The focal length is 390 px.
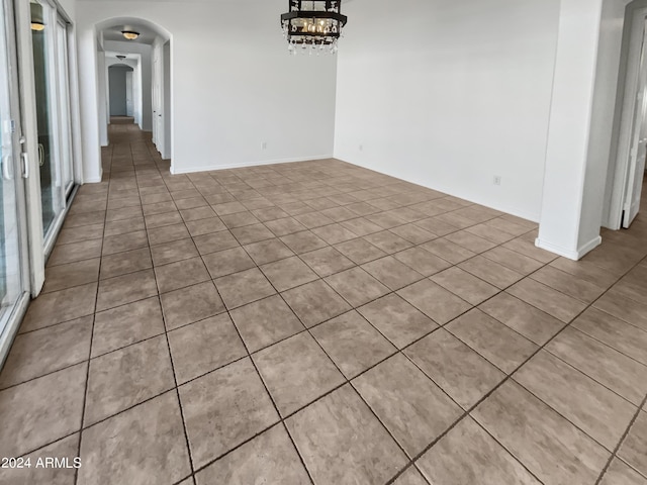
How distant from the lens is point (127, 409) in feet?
5.74

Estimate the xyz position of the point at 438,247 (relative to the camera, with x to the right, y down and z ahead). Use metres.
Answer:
(1.12, 0.04, 3.79)

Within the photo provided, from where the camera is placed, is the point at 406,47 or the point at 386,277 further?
the point at 406,47

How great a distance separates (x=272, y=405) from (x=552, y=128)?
3.41m

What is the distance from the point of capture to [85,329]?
2.32 meters

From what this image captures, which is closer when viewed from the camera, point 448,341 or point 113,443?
point 113,443

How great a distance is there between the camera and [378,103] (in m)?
6.74

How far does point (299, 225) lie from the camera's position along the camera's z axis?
426 centimetres

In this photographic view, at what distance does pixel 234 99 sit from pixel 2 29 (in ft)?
15.5

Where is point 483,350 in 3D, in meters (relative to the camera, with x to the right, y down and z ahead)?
(0.94, 0.63, 2.26)

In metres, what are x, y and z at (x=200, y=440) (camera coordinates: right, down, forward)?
(-0.51, 0.82, 1.61)

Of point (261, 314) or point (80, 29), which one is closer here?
point (261, 314)

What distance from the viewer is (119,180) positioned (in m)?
5.91

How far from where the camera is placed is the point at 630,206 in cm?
444

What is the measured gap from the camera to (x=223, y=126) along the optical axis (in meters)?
6.79

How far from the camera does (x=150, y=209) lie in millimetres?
4602

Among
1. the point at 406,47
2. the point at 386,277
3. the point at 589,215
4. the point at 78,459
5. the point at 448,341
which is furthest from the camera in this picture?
the point at 406,47

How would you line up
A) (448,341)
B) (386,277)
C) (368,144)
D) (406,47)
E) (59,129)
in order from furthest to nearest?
(368,144) > (406,47) > (59,129) > (386,277) > (448,341)

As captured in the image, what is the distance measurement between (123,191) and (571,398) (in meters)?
5.44

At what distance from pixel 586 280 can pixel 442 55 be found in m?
3.73

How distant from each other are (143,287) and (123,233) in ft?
4.17

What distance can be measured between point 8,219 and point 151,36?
732cm

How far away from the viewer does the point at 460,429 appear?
1.71 meters
